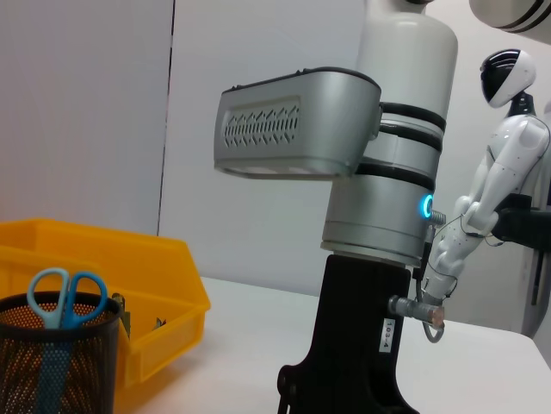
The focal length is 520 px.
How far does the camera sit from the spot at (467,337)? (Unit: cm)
Around 68.6 centimetres.
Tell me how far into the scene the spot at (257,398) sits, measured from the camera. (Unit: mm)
Around 464 millimetres.
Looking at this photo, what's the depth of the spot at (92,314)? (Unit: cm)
Around 36.1 centimetres.
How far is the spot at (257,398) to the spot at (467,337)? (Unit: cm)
Around 34.7 centimetres.
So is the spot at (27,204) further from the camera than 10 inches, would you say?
Yes.
